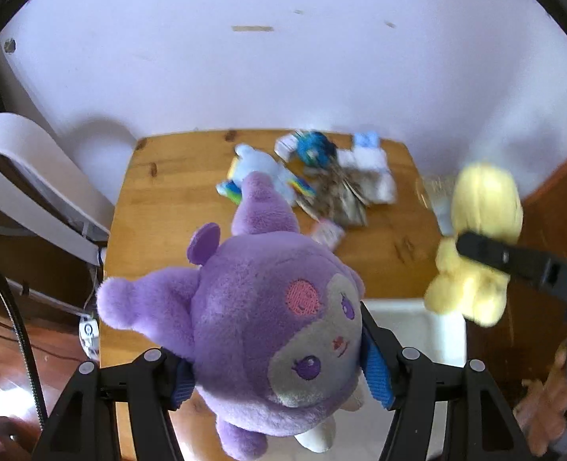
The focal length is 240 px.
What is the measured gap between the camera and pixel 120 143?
16.63 inches

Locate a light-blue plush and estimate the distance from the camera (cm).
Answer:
(256, 160), 36.5 cm

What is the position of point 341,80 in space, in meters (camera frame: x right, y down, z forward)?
(0.113, -0.295, 0.399)

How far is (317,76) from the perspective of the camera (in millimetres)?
389

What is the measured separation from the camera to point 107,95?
0.308 m

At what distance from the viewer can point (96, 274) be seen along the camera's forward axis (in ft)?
2.390

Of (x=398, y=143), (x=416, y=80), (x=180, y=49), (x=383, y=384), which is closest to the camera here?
(x=383, y=384)

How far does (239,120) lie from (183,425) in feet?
1.803

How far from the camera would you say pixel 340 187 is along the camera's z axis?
1.352 feet

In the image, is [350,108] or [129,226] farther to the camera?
[350,108]

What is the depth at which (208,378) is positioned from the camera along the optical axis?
7.4 cm

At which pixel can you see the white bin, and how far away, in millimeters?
(441, 335), 298 millimeters

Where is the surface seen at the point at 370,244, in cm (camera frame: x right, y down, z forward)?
(14.8, 2.2, 39.2)

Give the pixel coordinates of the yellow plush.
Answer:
[485, 199]

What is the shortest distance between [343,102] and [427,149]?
12.11 inches

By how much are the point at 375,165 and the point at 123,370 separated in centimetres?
44.1

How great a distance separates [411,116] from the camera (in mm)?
484

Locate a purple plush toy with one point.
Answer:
[271,327]

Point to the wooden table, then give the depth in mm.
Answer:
[160, 200], 377 mm

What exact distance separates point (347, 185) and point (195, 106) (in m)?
0.324

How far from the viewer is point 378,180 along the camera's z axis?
399 millimetres

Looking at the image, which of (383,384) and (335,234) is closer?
(383,384)
